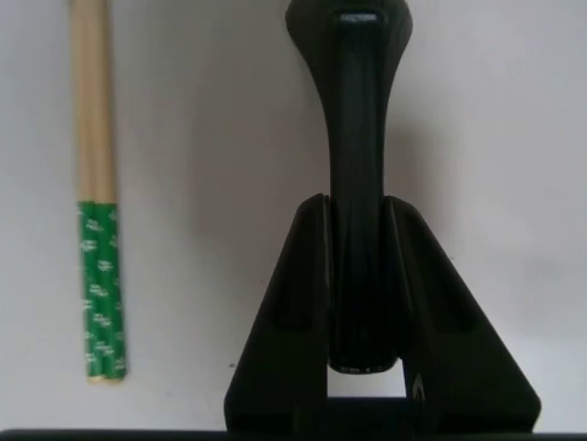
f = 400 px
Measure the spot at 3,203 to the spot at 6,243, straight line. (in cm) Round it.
2 cm
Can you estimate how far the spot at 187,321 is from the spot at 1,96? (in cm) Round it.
13 cm
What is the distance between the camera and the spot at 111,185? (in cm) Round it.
19 cm
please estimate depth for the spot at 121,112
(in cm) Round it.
19 cm
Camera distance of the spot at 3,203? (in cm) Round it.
19 cm
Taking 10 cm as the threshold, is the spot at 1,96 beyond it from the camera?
Yes
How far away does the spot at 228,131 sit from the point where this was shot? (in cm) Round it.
18 cm
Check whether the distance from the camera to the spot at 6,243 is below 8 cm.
No
